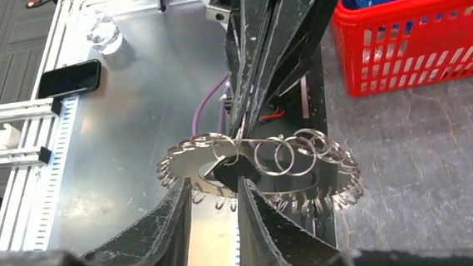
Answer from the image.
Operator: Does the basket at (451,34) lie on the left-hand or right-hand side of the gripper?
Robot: right
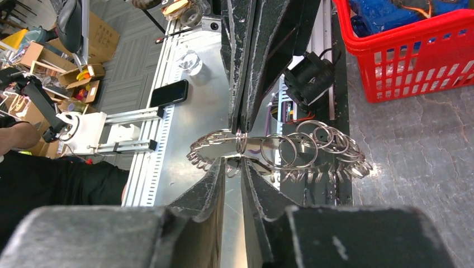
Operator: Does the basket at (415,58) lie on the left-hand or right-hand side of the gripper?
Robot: right
